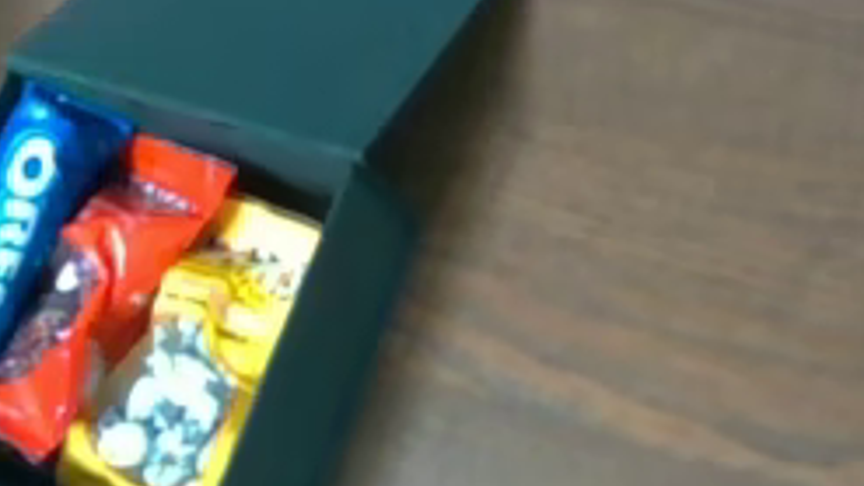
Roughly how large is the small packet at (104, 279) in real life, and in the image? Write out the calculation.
Physical size ≈ 15.0 cm
Opposite edges: (3, 440), (184, 153)
Size in pixels = √((184 − 3)² + (440 − 153)²) = 339 px
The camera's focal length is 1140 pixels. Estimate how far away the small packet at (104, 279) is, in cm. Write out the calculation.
Distance from the camera = focal length × physical size / size in pixels = 1140 × 15.0 / 339 = 50.4 cm
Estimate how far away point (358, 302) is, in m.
0.489
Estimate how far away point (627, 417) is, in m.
0.464
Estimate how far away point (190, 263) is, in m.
0.507
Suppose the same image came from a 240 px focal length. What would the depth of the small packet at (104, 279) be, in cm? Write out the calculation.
Distance from the camera = focal length × physical size / size in pixels = 240 × 15.0 / 339 = 10.6 cm
